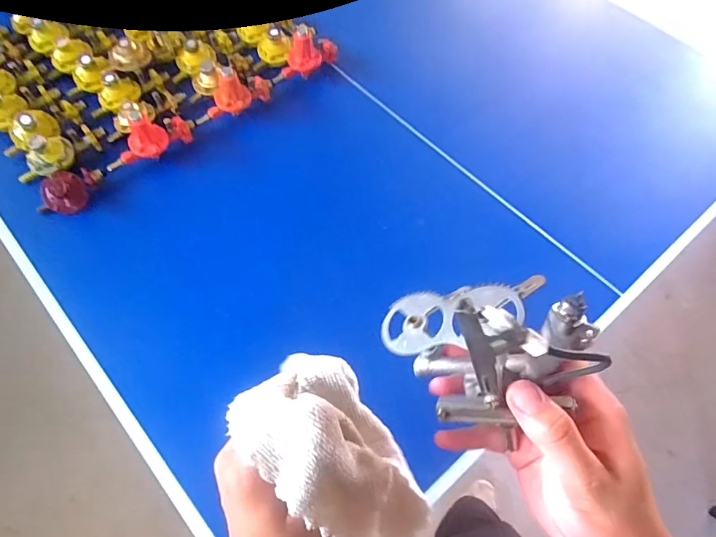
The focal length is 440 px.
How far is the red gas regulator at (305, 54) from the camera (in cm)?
93.6
